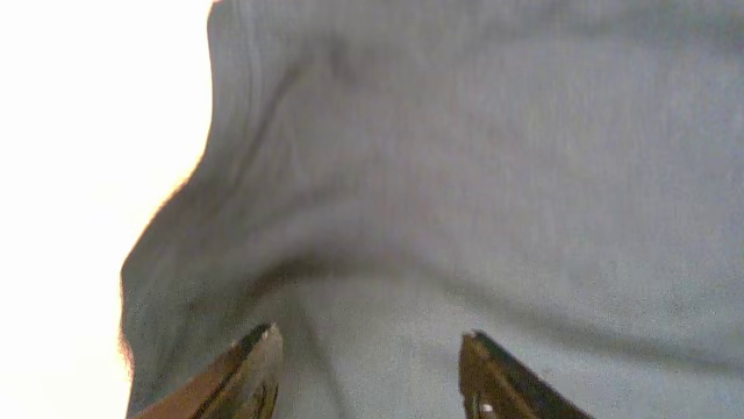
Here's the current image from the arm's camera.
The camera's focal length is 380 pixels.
would 10 in of forward travel leave the gripper short of the cloth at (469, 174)
Answer:
no
Find the left/right offset of the cloth relative to the tips of the gripper. Use inches.
Answer:
The left-right offset of the cloth with respect to the end effector is 2.2 in right.
